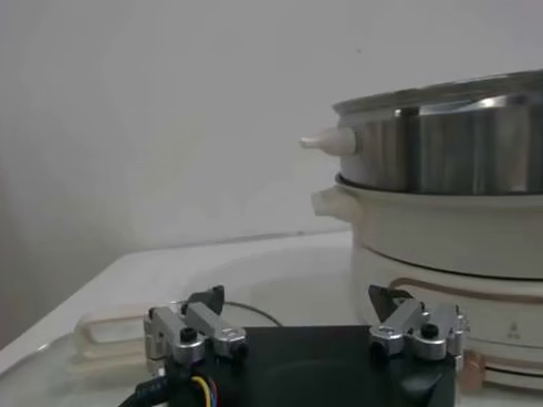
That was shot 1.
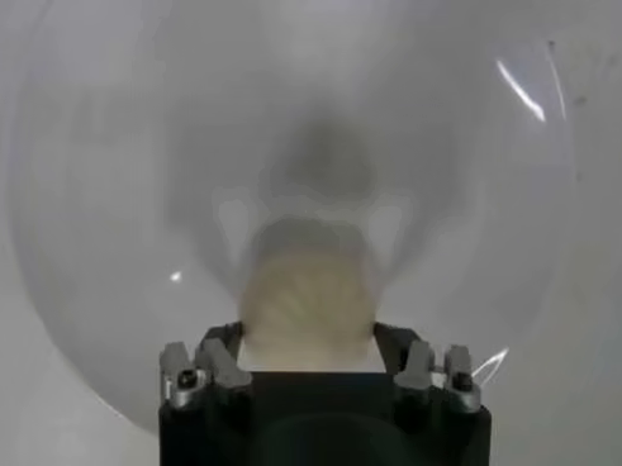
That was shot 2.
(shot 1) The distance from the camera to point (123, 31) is 63.8 cm.
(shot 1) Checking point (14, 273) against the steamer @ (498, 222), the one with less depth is the steamer @ (498, 222).
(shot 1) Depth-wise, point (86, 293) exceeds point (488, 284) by 31.5 cm.
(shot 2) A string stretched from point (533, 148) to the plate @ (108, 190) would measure 26.1 cm.
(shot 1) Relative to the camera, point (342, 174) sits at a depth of 35.1 cm.
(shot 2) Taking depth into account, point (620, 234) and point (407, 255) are 15.5 cm apart.
